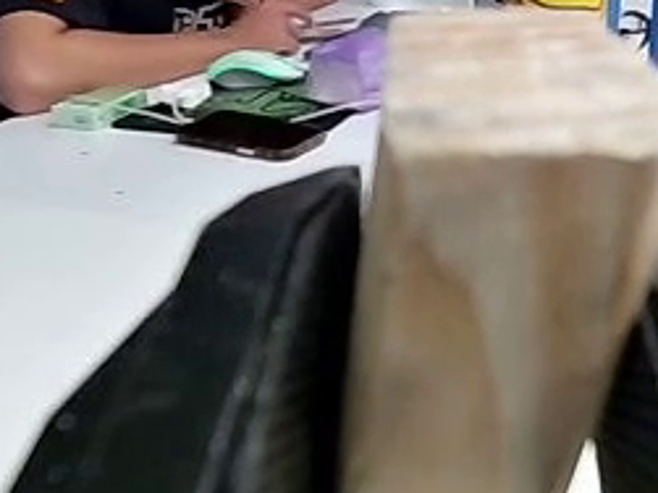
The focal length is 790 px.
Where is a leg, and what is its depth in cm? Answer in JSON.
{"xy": [488, 284], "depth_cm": 6.6}
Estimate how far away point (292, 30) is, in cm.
112.7
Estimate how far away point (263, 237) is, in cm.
7.2
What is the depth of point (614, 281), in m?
0.07
